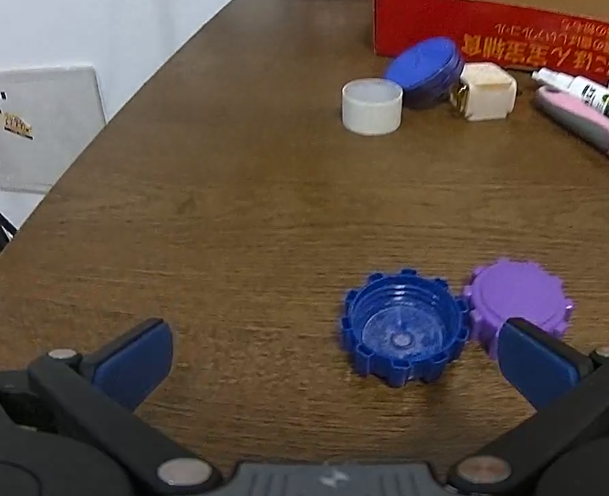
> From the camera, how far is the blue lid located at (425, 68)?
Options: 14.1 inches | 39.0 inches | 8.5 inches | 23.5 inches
14.1 inches
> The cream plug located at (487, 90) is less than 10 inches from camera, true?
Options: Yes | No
No
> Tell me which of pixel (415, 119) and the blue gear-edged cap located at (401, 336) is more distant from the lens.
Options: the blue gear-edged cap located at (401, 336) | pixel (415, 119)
pixel (415, 119)
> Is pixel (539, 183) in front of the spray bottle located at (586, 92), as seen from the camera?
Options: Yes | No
Yes
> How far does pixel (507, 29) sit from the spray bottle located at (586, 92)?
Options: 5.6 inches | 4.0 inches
4.0 inches
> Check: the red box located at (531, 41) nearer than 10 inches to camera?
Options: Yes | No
No
